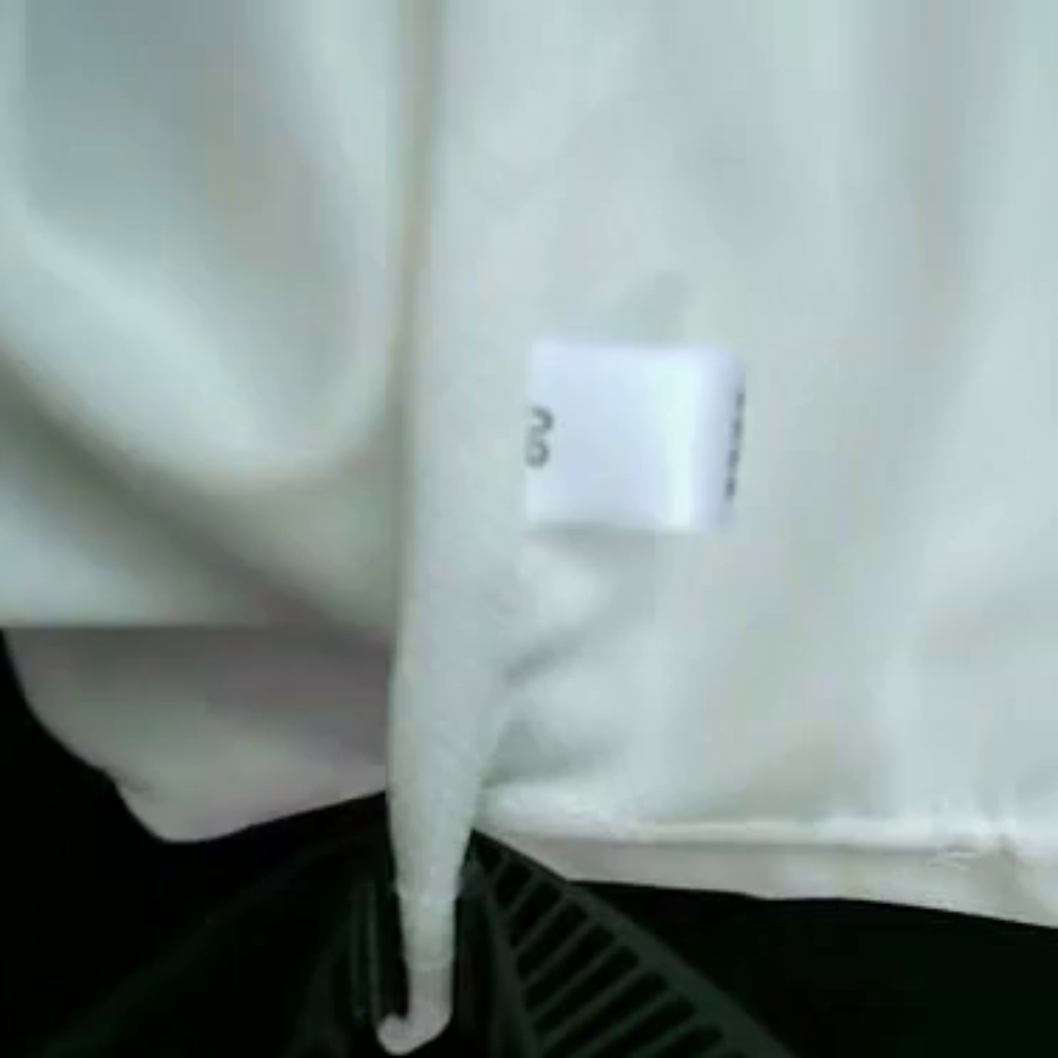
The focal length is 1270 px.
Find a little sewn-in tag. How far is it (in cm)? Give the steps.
Location: (631, 437)
Edge pixels: (631, 531), (639, 340)
Apparent size = sqrt((639 - 631)^2 + (531 - 340)^2) = 191 px
Physical size ≈ 2.3 cm
Distance = focal length * physical size / apparent size = 1270 * 2.3 / 191 = 15.3 cm
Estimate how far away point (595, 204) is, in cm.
14.2
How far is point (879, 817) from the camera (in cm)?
16.9
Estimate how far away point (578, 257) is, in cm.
14.3
